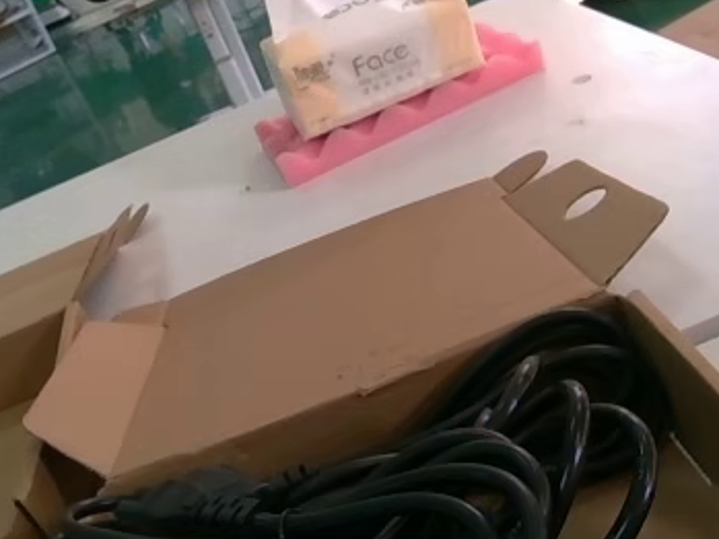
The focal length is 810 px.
* **distance camera to the point at (301, 338):** 410 mm.
* **the point at (130, 217) to the point at (242, 369) dist:** 292 mm.
* **the point at (672, 221) camera distance:** 428 mm.
* **closest to lens, the point at (287, 334) or the point at (130, 217):** The point at (287, 334).
* **camera depth of the point at (703, 480):** 298 mm.
* **farther target (the point at (242, 369), the point at (124, 126)):** The point at (124, 126).
* **distance from the point at (124, 126) to the point at (301, 338):** 3447 mm.
